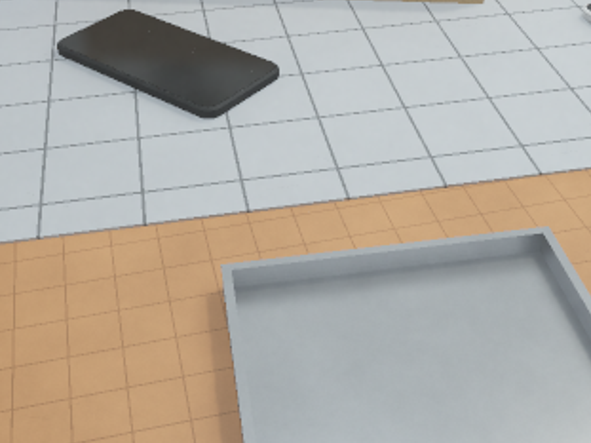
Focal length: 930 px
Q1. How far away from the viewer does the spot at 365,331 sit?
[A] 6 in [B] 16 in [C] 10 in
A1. B

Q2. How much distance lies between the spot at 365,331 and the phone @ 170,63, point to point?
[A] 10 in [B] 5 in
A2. A

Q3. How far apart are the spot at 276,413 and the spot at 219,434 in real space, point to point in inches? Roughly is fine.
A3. 1 in

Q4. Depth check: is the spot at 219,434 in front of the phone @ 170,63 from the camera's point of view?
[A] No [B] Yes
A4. B

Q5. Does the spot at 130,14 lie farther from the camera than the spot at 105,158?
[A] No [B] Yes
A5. B

